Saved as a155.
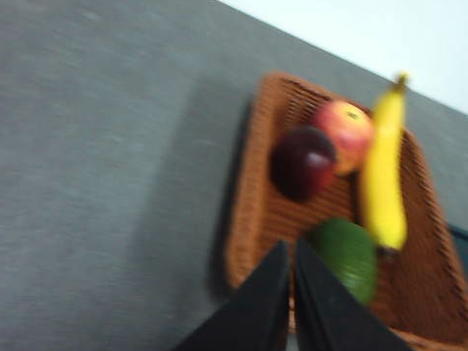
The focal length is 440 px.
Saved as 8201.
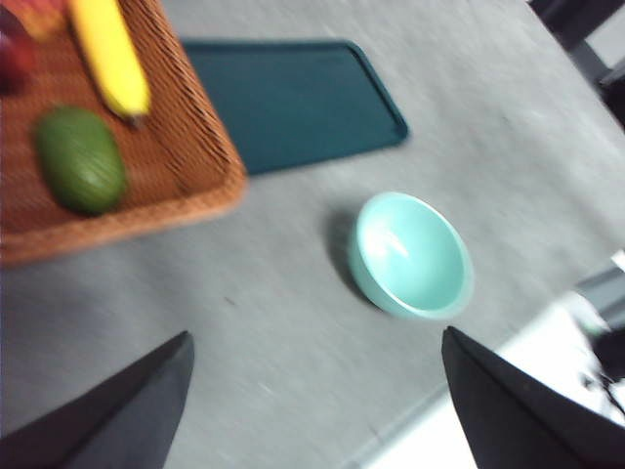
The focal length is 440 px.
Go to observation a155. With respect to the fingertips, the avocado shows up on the right side of the frame.
